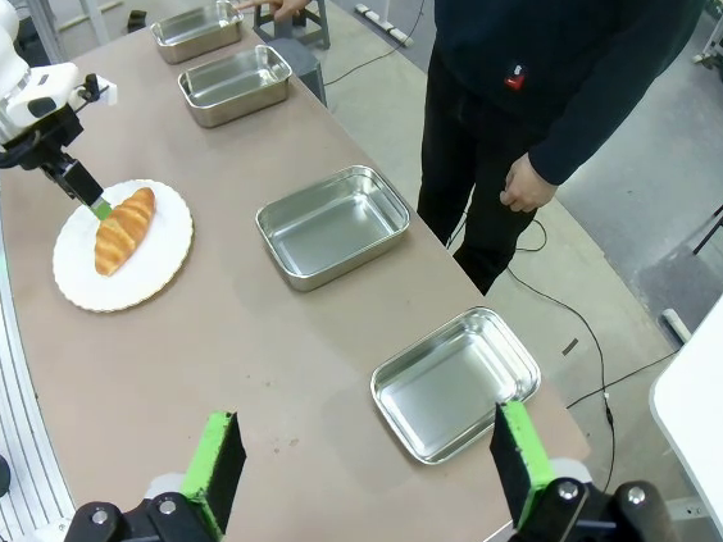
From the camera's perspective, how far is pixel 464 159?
1039 mm

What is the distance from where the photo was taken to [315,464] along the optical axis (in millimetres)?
498

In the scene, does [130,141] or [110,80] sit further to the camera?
[110,80]

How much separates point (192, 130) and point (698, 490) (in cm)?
101.7

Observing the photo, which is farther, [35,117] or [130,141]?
[130,141]

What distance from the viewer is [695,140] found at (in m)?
2.286

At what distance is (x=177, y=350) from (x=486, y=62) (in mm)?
638

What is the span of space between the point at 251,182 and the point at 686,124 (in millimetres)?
2909

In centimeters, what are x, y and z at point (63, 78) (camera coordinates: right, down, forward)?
(-31.5, -21.0, 39.3)

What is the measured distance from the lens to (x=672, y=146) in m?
2.208

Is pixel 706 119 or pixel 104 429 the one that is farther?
pixel 706 119

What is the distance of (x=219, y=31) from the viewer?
0.829 m

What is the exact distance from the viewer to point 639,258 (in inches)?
70.45

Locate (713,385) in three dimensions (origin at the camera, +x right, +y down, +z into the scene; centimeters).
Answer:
(57.2, 17.6, 58.0)

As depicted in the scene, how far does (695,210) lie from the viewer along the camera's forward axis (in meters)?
1.975

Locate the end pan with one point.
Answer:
[196,28]

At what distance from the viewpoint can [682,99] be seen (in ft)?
8.183

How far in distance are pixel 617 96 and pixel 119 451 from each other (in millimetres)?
819
